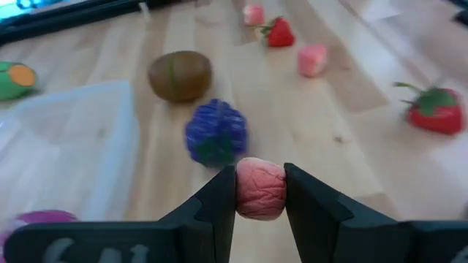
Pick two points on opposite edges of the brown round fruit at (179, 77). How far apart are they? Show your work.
Real size ~ 6.3 cm
Edges: (148, 80), (211, 74)
Size in pixels = sqrt((211 - 148)**2 + (80 - 74)**2) = 63 px
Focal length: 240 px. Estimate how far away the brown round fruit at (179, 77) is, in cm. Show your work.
Distance from the camera = focal length * real size / size in pixels = 240 * 6.3 / 63 = 24.0 cm
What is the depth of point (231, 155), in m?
0.18
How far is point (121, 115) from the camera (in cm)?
18.2
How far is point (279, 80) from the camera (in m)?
0.25
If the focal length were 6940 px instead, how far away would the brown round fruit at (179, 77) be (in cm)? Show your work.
Distance from the camera = focal length * real size / size in pixels = 6940 * 6.3 / 63 = 694.0 cm
